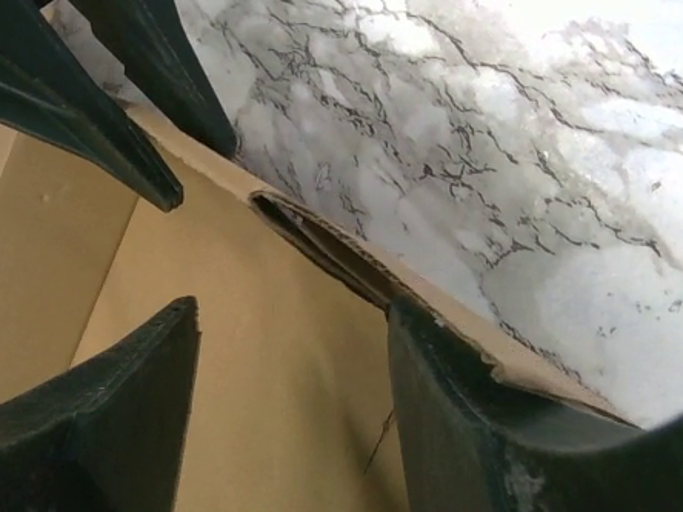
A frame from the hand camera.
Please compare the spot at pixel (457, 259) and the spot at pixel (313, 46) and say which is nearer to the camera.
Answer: the spot at pixel (457, 259)
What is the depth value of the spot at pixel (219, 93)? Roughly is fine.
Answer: 268 mm
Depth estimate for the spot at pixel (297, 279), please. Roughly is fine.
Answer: 224 mm
